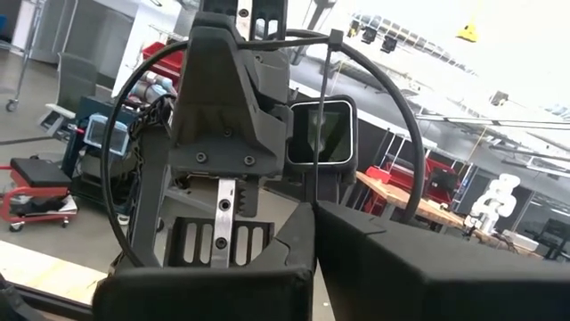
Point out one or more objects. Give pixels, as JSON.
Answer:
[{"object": "ziptie", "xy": [418, 154]}]

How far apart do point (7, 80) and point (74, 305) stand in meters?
4.827

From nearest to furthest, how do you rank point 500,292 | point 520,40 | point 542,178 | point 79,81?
point 500,292, point 79,81, point 520,40, point 542,178

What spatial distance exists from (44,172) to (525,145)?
5.904 meters

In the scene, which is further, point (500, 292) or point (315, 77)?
point (315, 77)

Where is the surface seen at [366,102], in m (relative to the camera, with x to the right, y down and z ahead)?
(1.298, -0.963, 4.660)

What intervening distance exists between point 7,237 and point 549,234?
6.136m

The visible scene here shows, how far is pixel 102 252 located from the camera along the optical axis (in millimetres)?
1875

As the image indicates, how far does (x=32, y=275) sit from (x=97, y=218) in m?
1.907

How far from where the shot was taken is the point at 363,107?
4658 mm

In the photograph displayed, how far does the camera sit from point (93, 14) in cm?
434.0

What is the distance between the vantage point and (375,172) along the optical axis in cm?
352.4

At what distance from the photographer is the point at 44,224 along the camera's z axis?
1.903 meters

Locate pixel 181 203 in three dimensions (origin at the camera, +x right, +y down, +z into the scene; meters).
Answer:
(-0.975, 0.382, 2.668)

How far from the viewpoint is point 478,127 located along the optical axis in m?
4.579

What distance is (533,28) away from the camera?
3.016 m

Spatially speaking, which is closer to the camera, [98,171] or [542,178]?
[98,171]

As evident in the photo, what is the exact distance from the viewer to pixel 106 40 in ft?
14.230
